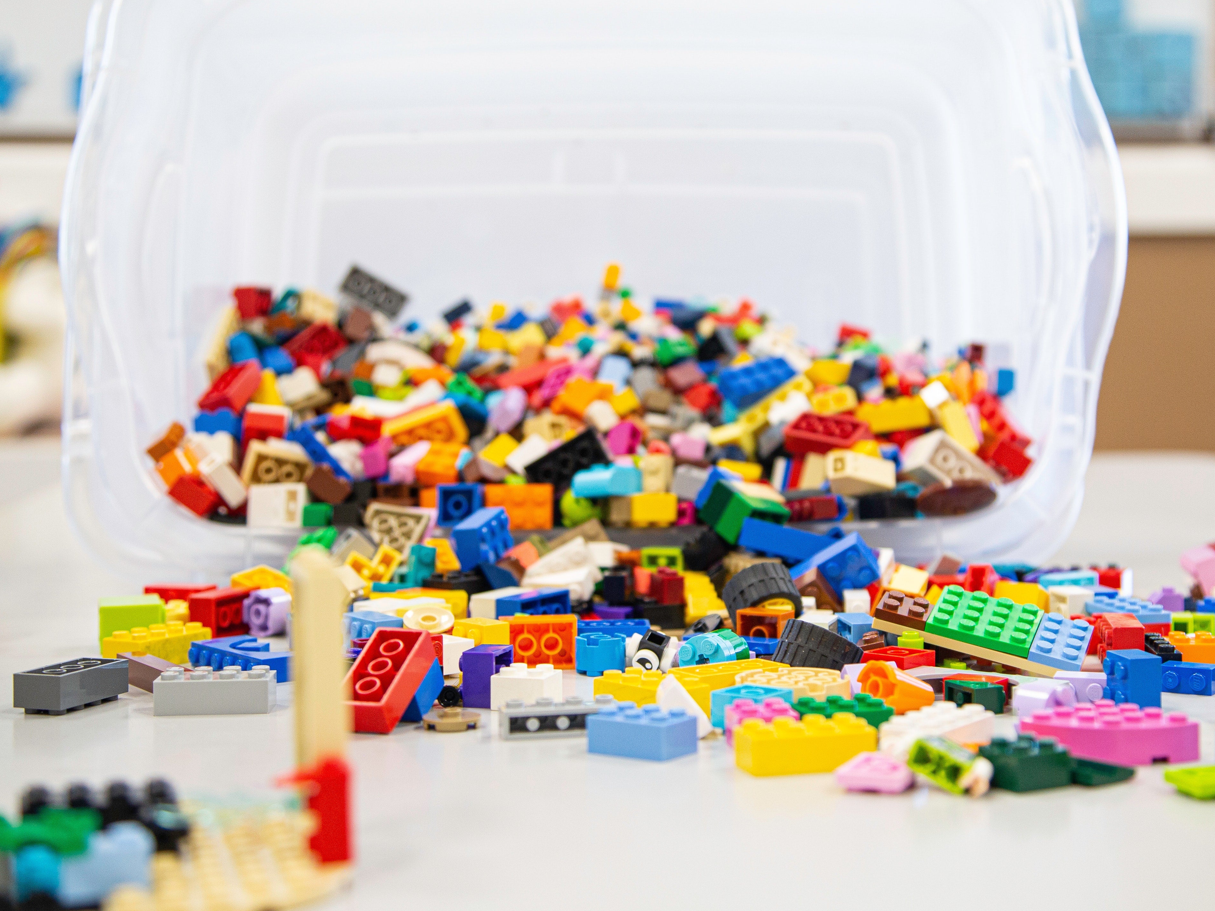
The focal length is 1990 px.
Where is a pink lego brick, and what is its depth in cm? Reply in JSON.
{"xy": [1117, 733], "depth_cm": 37.1}
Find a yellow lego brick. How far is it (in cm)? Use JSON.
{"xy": [802, 744], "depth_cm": 36.6}
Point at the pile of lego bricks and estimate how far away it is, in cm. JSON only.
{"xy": [578, 420], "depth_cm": 60.4}
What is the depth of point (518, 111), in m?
0.757
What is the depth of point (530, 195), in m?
0.789
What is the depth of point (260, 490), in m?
0.548
